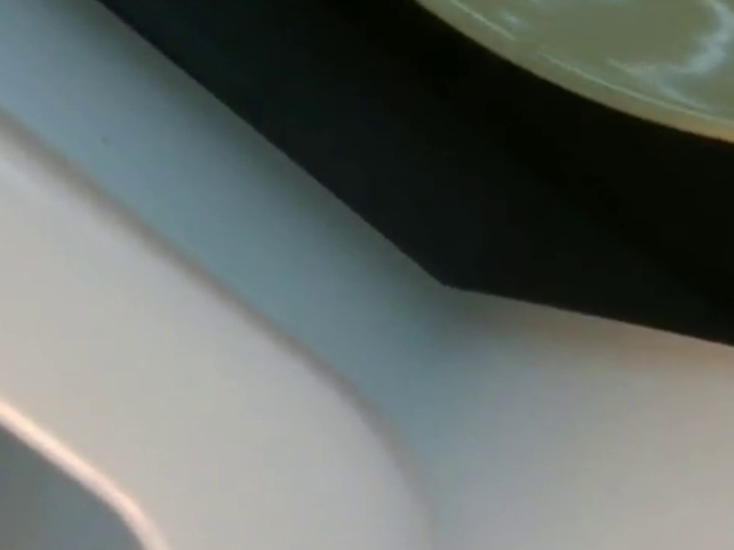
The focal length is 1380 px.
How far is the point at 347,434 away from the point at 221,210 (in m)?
0.150

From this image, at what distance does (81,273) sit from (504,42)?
0.274ft

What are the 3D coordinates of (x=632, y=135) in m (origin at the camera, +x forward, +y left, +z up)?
(0.272, -0.052, 0.028)

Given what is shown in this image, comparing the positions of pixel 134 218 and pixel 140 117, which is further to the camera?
pixel 140 117

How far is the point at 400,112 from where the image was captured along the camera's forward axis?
262 mm

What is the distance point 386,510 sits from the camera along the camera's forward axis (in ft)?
0.440

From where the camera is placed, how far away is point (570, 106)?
271 millimetres

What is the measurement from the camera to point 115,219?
134mm

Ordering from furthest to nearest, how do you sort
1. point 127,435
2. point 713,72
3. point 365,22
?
point 365,22, point 713,72, point 127,435

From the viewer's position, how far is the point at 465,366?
0.923 feet

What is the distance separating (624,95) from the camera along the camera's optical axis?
0.195 m

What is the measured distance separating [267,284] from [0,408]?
0.149 metres

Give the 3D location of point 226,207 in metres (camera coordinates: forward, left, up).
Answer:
(0.279, 0.027, 0.013)

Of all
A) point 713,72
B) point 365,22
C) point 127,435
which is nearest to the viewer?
point 127,435

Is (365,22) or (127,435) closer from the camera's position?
(127,435)

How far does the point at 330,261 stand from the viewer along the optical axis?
0.280 m

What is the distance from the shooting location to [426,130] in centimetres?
26.3

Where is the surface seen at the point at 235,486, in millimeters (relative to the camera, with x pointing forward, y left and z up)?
(132, 12, -19)

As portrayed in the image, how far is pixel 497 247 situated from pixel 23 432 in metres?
0.146

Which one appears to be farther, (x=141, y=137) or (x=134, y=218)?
(x=141, y=137)

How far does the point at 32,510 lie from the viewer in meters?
0.279

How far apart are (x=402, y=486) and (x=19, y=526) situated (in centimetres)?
15.9
